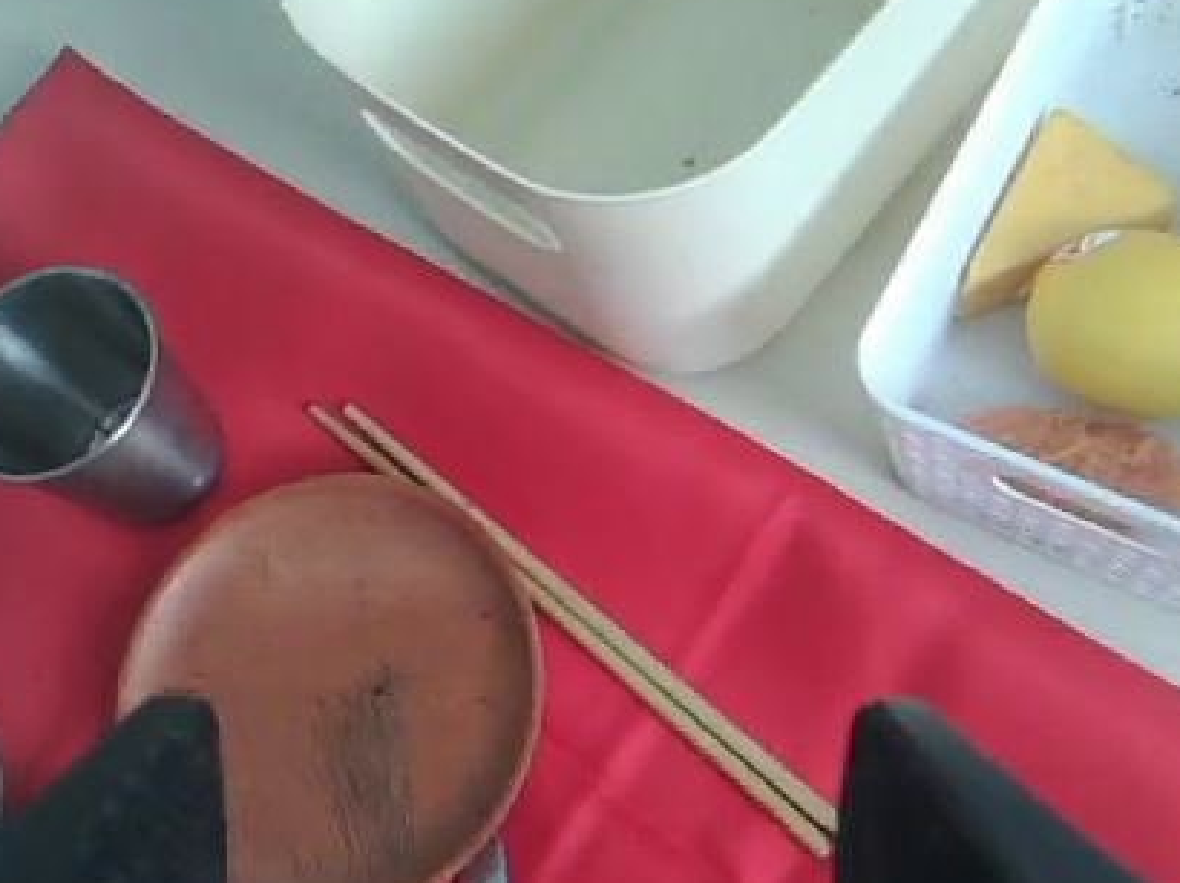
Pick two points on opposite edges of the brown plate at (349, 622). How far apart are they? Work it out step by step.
Physical size ≈ 14.9 cm
Edges: (242, 507), (450, 878)
Size in the image = sqrt((450 - 242)^2 + (878 - 507)^2) = 425 px
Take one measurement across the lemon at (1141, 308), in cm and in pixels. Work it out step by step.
Physical size ≈ 5.6 cm
Edges: (1141, 231), (1141, 415)
Size in the image = 415 - 231 = 184 px
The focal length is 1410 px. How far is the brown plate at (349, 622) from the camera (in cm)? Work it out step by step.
Depth = focal length * physical size / size in the image = 1410 * 14.9 / 425 = 49.4 cm
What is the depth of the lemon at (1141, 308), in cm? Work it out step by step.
Depth = focal length * physical size / size in the image = 1410 * 5.6 / 184 = 42.9 cm
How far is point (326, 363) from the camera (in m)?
0.531
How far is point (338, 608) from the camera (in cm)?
49.0
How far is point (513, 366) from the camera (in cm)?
50.8
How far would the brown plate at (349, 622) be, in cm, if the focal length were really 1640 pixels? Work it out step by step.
Depth = focal length * physical size / size in the image = 1640 * 14.9 / 425 = 57.5 cm
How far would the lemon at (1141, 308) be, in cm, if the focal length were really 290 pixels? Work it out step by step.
Depth = focal length * physical size / size in the image = 290 * 5.6 / 184 = 8.8 cm
